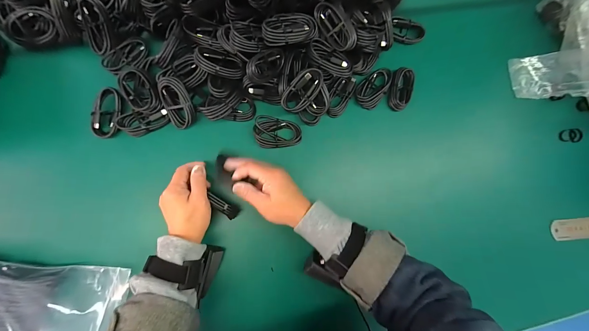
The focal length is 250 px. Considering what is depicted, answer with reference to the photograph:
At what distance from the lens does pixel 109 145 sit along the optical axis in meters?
0.47

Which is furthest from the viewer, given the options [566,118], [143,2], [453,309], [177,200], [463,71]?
[463,71]

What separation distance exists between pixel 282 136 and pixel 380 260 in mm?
239

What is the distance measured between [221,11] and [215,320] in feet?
1.53

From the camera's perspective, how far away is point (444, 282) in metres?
0.29

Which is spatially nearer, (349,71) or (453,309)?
(453,309)

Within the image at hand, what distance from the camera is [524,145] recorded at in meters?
0.52

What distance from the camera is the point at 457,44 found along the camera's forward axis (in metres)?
0.66

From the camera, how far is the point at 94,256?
1.486 ft

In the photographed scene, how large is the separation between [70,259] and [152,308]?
0.28 metres

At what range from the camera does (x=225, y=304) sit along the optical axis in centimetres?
38.0

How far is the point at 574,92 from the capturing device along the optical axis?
1.506 ft

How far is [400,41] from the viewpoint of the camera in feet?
1.50

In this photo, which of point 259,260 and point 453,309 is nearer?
point 453,309

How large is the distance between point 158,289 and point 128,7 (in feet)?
1.34

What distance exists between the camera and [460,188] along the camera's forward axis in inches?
24.51

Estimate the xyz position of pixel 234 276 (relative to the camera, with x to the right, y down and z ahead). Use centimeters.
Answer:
(-9.5, 17.6, 39.5)

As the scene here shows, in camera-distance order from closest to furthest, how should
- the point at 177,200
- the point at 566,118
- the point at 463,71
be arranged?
the point at 177,200, the point at 566,118, the point at 463,71

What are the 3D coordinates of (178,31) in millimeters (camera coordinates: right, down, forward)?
(-169, -196, 367)

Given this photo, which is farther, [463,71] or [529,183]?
[463,71]

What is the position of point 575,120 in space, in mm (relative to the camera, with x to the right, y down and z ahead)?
(547, -88, 488)

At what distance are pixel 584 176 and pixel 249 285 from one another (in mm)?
675

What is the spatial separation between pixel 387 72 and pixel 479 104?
313 mm
